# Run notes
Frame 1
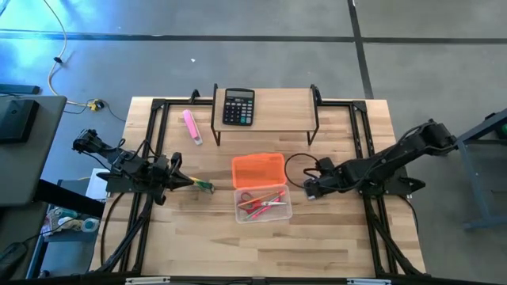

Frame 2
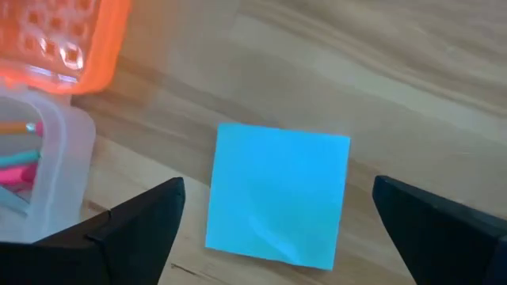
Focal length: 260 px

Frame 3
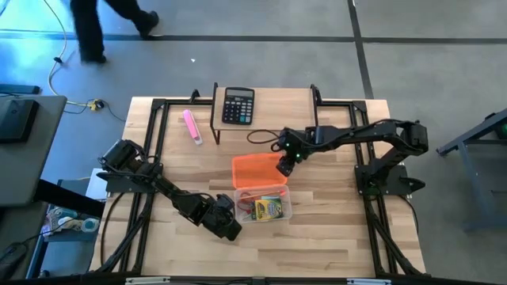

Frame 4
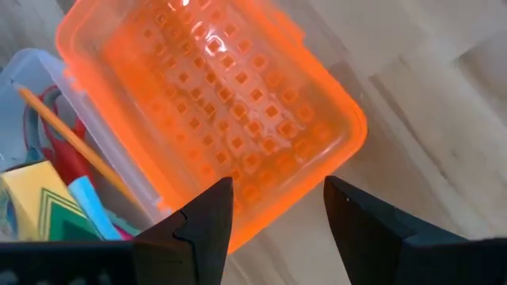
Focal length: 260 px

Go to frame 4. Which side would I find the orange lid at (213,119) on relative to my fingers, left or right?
Pretty sure it's left.

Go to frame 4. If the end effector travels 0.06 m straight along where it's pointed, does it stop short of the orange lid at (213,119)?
yep

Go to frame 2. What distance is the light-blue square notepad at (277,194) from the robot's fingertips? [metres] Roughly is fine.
About 0.04 m from the light-blue square notepad at (277,194).

